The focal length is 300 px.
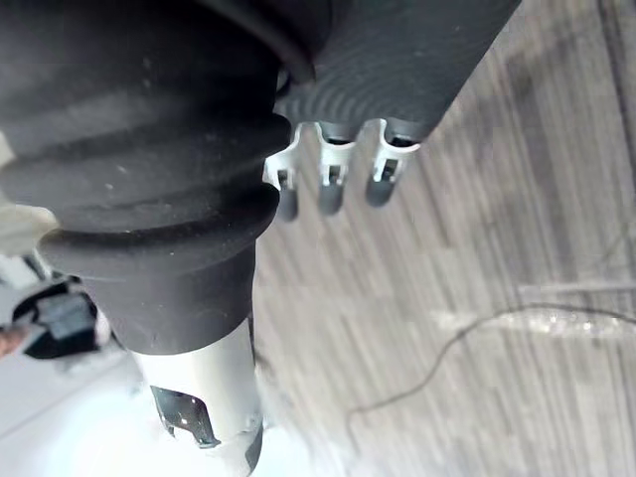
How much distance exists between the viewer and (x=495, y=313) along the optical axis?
75.4 cm

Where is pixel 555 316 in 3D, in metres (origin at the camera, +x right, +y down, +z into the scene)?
(0.544, 0.153, 0.657)

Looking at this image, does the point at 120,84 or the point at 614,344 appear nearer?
the point at 120,84

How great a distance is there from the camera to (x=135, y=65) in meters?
0.033

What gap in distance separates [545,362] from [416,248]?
412 mm

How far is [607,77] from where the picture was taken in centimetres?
43.4

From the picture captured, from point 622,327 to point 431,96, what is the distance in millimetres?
798

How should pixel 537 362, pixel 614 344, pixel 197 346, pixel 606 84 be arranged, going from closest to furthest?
pixel 197 346
pixel 606 84
pixel 614 344
pixel 537 362

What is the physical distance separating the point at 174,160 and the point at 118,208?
1.1 cm

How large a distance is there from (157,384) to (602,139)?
67.9 cm

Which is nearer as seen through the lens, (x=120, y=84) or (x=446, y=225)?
(x=120, y=84)

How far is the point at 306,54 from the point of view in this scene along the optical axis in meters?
0.051

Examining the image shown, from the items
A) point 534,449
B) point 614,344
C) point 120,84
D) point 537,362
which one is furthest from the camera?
point 534,449

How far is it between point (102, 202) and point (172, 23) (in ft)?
0.082

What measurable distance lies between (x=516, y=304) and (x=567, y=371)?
201 millimetres

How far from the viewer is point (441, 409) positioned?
108.6 centimetres

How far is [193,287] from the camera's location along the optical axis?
0.054 metres

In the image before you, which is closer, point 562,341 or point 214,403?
point 214,403

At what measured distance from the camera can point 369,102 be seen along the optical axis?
71 mm

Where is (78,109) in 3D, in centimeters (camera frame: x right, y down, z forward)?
(-2.7, -1.6, 3.4)

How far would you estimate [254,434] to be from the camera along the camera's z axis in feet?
0.274

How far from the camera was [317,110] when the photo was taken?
0.240 ft

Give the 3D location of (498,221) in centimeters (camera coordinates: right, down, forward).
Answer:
(40.6, -5.8, 64.4)
